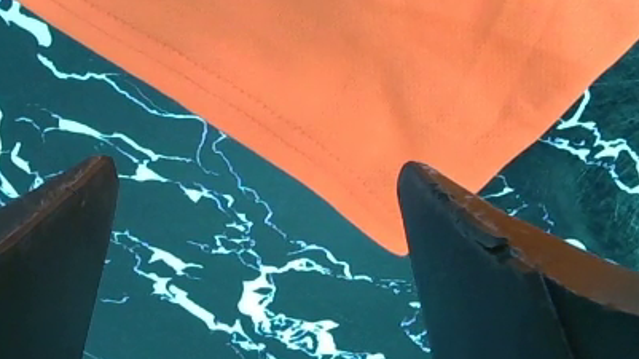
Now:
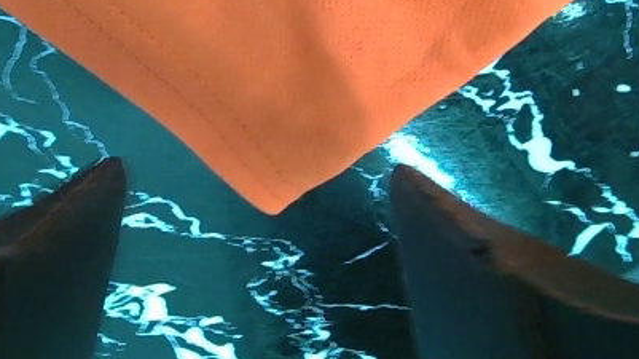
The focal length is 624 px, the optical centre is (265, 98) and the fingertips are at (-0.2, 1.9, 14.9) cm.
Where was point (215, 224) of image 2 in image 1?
[362, 267]
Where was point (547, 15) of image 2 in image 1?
[598, 72]
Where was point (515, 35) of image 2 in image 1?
[572, 91]
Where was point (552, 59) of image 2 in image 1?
[636, 109]
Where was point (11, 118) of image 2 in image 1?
[204, 187]
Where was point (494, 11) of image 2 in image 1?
[546, 75]
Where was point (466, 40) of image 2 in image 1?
[529, 100]
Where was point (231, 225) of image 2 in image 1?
[375, 269]
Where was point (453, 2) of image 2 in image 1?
[511, 71]
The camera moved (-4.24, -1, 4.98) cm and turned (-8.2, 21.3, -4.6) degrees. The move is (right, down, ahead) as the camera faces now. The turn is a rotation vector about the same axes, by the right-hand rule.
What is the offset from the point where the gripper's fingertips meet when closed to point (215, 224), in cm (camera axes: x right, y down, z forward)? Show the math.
Same point in image 1: (362, 267)
Lens distortion: small
With the camera's turn undone = (362, 267) rotated by (8.2, -21.3, 4.6) degrees = (117, 173)
Shift in x = 117 - 215 = -98 px
Pixels from centre = 117 - 265 = -148 px
Depth = (focal length * move right - pixels from centre * move ahead) / shift = (624 * (-4.24) - (-148) * 4.98) / (-98) = (-2645.76 - (-737.04)) / (-98) = -1908.72 / (-98) = 19.5 cm
Right of the camera = (x - centre x) * depth / focal length = (215 - 265) * 19.5 / 624 = -1.6 cm
Down from the camera = (y - centre y) * depth / focal length = (224 - 98) * 19.5 / 624 = 3.9 cm
From the fingertips = (right, down, depth) - fingertips = (-1.6, 3.9, 19.5) - (-0.2, 1.9, 14.9) = (-1.4, 2.0, 4.6) cm
Between the fingers? no
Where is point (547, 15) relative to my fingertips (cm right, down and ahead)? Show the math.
Same point in image 1: (598, 72)
Lens distortion: small
With the camera's turn undone = (598, 72) rotated by (8.2, -21.3, 4.6) degrees = (346, 4)
Shift in x = 346 - 547 = -201 px
Pixels from centre = 346 - 265 = 81 px
Depth = (focal length * move right - pixels from centre * move ahead) / shift = (624 * (-4.24) - 81 * 4.98) / (-201) = (-2645.76 - 403.38) / (-201) = -3049.14 / (-201) = 15.2 cm
Right of the camera = (x - centre x) * depth / focal length = (547 - 265) * 15.2 / 624 = 6.9 cm
Down from the camera = (y - centre y) * depth / focal length = (15 - 98) * 15.2 / 624 = -2.0 cm
From the fingertips = (right, down, depth) - fingertips = (6.9, -2.0, 15.2) - (-0.2, 1.9, 14.9) = (7.1, -3.9, 0.3) cm
Between the fingers? no
